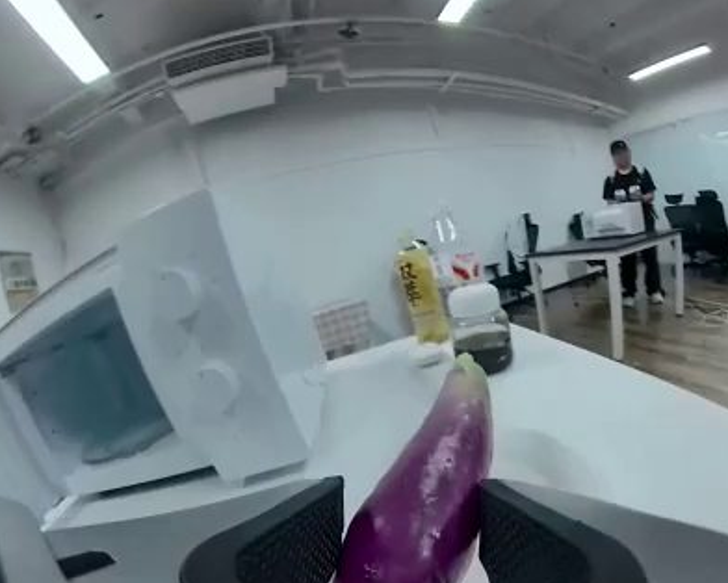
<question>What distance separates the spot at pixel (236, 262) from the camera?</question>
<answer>0.7 ft</answer>
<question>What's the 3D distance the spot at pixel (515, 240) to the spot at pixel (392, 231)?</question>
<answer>4.8 ft</answer>
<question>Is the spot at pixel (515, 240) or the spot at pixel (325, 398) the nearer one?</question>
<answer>the spot at pixel (325, 398)</answer>
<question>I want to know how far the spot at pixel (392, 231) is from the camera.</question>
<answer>9.9 ft</answer>
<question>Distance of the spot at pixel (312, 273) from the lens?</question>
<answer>9.4 ft</answer>
